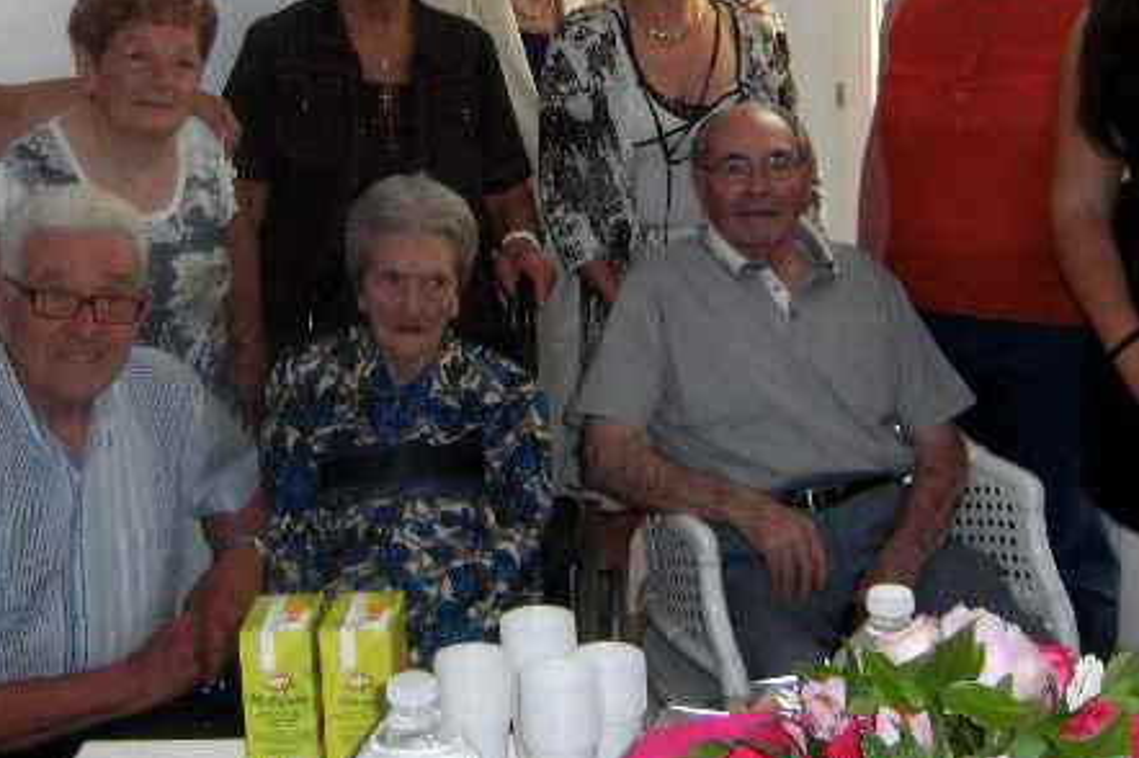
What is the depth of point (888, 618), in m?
1.535
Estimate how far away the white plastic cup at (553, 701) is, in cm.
157.7
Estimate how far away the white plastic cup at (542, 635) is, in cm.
165.7
